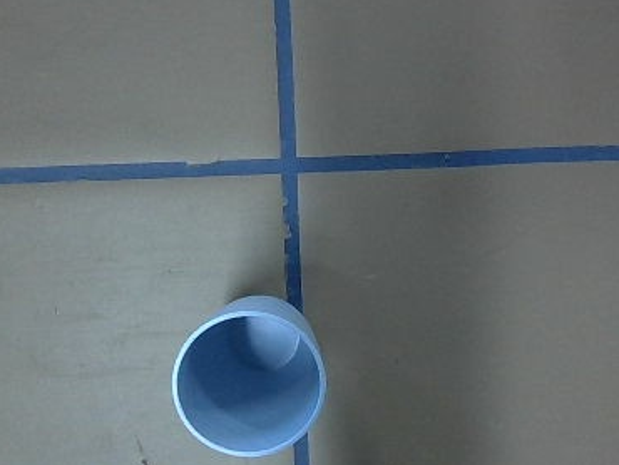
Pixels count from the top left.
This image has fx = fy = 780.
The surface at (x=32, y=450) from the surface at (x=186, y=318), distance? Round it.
13 centimeters.
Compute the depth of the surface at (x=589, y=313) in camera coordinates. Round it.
50 centimeters.
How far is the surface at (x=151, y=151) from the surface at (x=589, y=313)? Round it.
30 centimeters.
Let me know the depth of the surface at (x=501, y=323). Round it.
51 centimeters.
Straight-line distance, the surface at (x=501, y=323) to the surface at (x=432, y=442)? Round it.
9 centimeters.
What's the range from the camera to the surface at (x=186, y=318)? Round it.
51 centimeters.
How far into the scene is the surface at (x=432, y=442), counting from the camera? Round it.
52 centimeters.
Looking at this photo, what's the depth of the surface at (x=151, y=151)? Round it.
49 centimeters.
